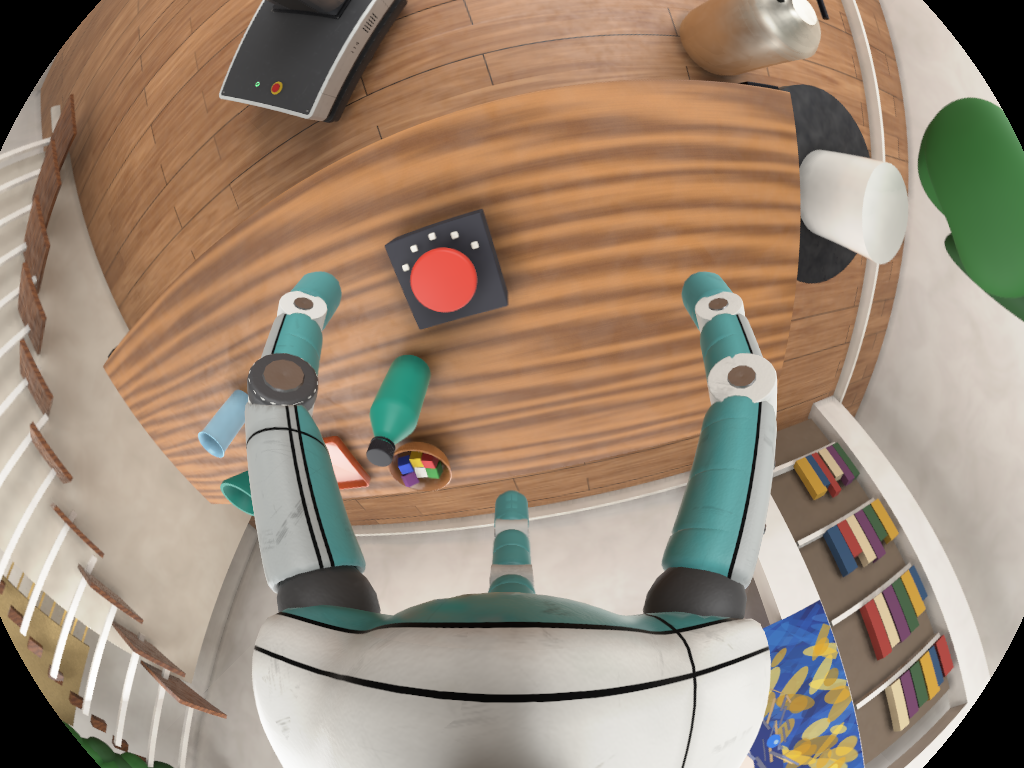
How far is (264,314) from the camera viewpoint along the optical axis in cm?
44.2

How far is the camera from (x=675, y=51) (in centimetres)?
72.4

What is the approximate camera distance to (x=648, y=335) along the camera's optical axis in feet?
1.585

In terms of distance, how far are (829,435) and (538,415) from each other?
7.864 ft

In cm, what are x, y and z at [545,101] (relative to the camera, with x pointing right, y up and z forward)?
(3.9, 32.8, 29.6)

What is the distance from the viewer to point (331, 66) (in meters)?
0.599

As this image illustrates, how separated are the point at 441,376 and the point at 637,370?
1.024 ft

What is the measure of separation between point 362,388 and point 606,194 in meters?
0.472

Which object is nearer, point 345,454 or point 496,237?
point 496,237

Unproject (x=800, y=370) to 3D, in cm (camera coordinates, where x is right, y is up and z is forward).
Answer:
(181.7, 8.5, 159.2)

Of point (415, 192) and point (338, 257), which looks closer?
point (415, 192)

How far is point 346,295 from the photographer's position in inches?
17.15

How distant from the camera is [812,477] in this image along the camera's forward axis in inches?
54.67

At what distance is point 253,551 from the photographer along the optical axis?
8.304 ft

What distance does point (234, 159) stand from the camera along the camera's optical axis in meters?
0.887

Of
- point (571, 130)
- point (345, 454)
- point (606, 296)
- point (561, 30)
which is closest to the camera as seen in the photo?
point (571, 130)

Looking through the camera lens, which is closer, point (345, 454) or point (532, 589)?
point (532, 589)

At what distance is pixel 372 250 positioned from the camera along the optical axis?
15.77 inches

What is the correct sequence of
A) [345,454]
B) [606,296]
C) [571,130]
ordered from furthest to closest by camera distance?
[345,454] > [606,296] > [571,130]

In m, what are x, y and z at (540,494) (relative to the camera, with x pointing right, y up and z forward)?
(0.187, -0.727, 2.145)

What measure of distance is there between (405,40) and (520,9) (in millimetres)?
425

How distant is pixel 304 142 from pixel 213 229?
664mm

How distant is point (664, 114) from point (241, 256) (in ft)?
2.061
